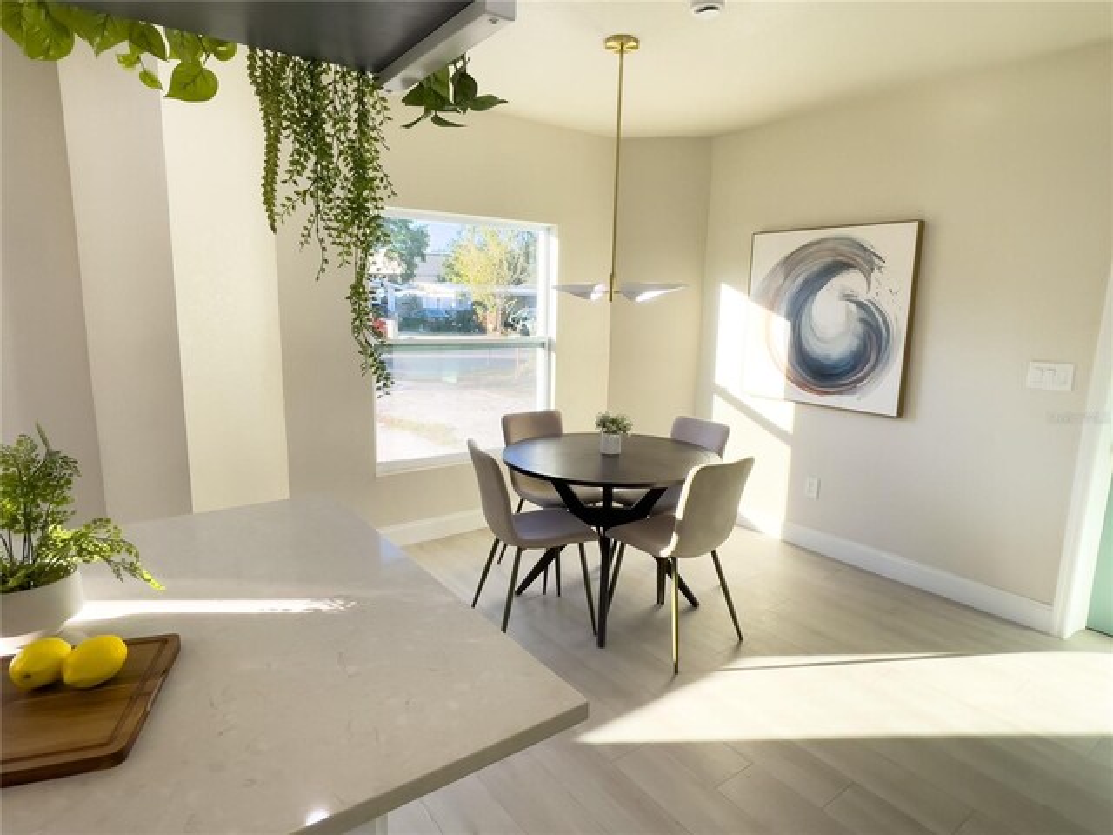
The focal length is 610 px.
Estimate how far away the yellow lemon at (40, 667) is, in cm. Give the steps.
Edges: (10, 681), (71, 646)
Physical size: about 9.9 cm
Apparent size = sqrt((71 - 10)^2 + (681 - 646)^2) = 70 px
Distance = focal length * physical size / apparent size = 610 * 9.9 / 70 = 86.3 cm
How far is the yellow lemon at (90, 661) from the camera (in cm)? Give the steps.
Edges: (61, 675), (127, 648)
Physical size: about 10.4 cm
Apparent size = sqrt((127 - 61)^2 + (675 - 648)^2) = 71 px
Distance = focal length * physical size / apparent size = 610 * 10.4 / 71 = 89.4 cm
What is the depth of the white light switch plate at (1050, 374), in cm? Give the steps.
Edges: (1026, 374), (1074, 378)
Physical size: about 21.8 cm
Apparent size = sqrt((1074 - 1026)^2 + (378 - 374)^2) = 48 px
Distance = focal length * physical size / apparent size = 610 * 21.8 / 48 = 277.0 cm
